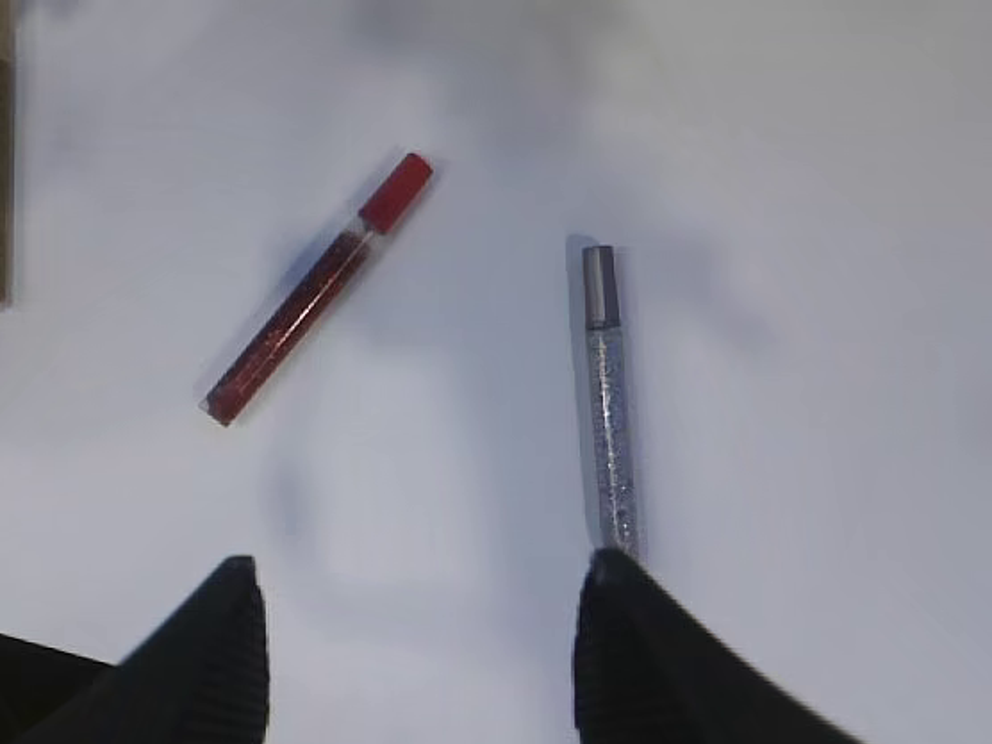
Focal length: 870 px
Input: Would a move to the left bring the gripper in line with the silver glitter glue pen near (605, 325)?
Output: nope
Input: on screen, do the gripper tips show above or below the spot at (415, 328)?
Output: below
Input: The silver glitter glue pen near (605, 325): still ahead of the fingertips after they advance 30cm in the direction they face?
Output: nope
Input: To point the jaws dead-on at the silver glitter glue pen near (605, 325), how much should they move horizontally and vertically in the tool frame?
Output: right 7.8cm, down 4.4cm
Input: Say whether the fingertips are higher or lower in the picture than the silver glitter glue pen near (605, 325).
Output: lower
